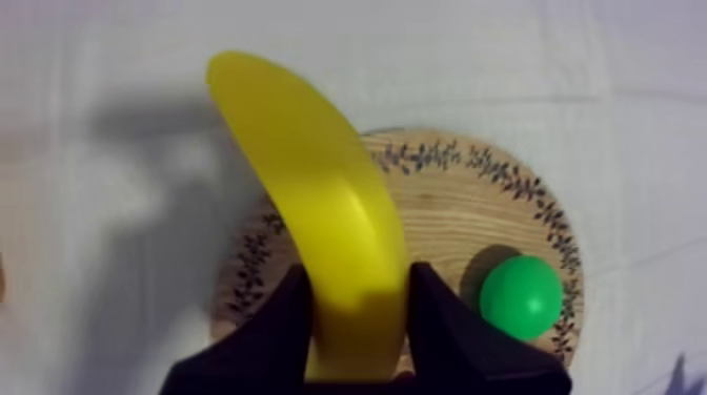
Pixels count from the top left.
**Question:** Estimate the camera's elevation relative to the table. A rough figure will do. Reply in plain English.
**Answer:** The camera is at 12 in.

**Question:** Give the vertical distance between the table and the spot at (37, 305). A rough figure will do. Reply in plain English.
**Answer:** Its height is 0 in.

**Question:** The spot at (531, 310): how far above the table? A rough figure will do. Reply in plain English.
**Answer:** It's 2 in up.

